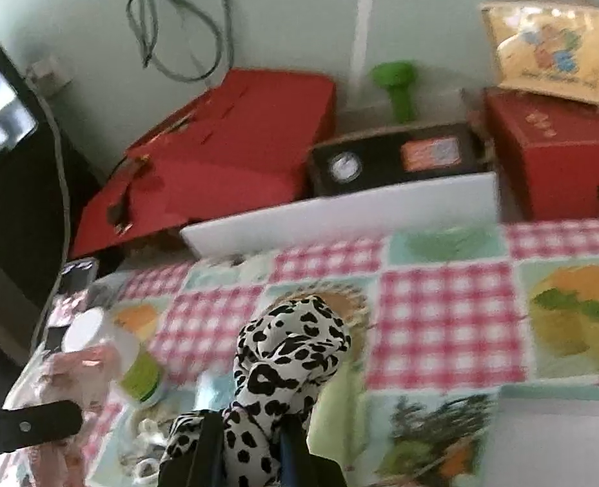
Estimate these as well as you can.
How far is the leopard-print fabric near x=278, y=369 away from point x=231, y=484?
3.6cm.
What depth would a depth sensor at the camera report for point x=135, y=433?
31.1cm.
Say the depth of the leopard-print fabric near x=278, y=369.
11.2cm.
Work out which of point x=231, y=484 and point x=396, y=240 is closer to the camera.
Point x=231, y=484.
